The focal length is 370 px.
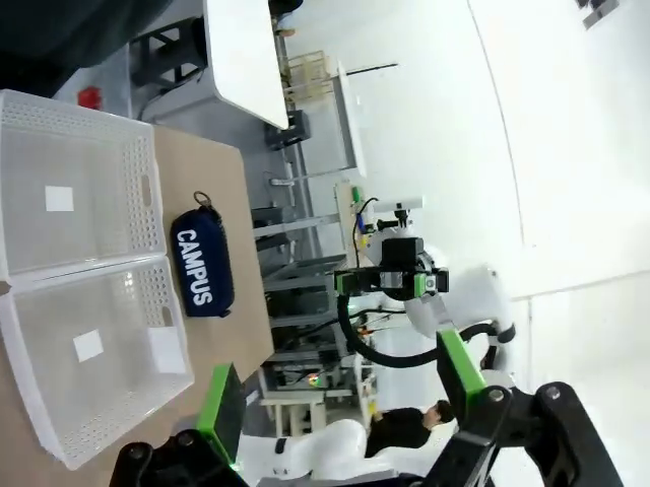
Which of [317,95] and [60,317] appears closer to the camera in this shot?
[60,317]

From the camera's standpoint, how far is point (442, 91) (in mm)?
3450

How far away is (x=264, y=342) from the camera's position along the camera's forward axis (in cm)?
99.7

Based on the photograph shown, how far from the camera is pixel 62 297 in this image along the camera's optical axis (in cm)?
40.1

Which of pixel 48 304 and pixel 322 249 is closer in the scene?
pixel 48 304

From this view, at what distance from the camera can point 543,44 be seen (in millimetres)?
2998

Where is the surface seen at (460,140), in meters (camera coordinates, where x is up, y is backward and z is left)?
(1.107, -3.468, -1.364)

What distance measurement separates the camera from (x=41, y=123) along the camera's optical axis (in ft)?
1.17

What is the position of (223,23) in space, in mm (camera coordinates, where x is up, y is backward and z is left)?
(682, -939, 309)

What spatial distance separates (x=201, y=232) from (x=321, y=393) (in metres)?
2.17

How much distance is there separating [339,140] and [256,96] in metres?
2.86

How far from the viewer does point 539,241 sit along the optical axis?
333.1 cm

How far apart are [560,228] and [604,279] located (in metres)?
0.79

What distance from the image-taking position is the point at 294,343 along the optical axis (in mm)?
2704

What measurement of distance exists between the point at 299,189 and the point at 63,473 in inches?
151.05

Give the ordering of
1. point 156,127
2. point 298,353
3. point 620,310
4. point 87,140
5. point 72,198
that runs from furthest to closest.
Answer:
1. point 620,310
2. point 298,353
3. point 156,127
4. point 87,140
5. point 72,198

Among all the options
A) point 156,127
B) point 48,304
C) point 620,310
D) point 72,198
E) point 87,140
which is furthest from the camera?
point 620,310

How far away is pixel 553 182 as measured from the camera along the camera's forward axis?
321.3 centimetres

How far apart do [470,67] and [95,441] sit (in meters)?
4.07

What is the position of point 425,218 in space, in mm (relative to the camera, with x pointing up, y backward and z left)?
(316, -3684, -1013)

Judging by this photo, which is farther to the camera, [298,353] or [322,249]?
[322,249]

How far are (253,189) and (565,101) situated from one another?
10.713ft

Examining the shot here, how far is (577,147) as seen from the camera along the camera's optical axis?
307.2 cm
